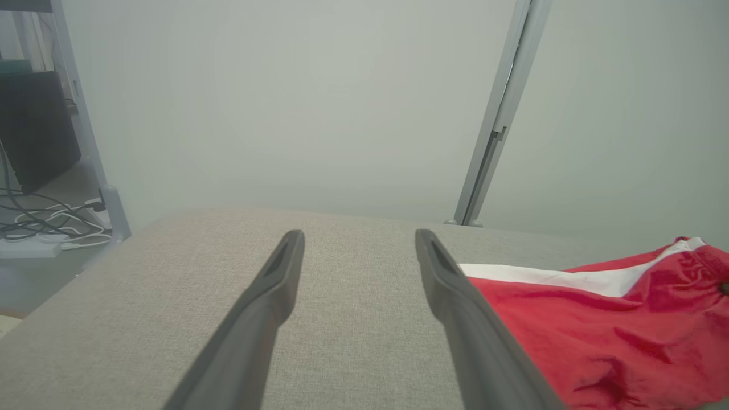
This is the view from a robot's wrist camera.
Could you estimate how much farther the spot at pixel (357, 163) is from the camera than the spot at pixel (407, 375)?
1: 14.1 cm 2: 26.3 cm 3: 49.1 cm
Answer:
3
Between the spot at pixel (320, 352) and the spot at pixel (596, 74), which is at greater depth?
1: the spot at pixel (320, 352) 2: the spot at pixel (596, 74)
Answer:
2
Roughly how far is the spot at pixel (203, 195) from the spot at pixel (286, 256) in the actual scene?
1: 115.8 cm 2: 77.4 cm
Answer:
2
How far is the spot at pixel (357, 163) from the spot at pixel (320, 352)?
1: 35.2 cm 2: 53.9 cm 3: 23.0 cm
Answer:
2
